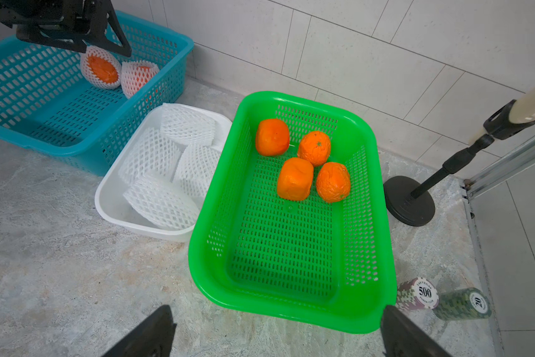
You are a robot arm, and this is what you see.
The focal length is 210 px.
Query: If the orange located at x=294, y=181 and the green basket located at x=284, y=259 were moved into a crowded drawer, which would need the smaller clear patch, the orange located at x=294, y=181 or the green basket located at x=284, y=259? Return JSON.
Result: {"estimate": "the orange"}
Query: When packing a bag, which of the green basket located at x=284, y=259 or the orange located at x=294, y=181 is the less bulky item to fit in? Return JSON.
Result: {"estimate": "the orange"}
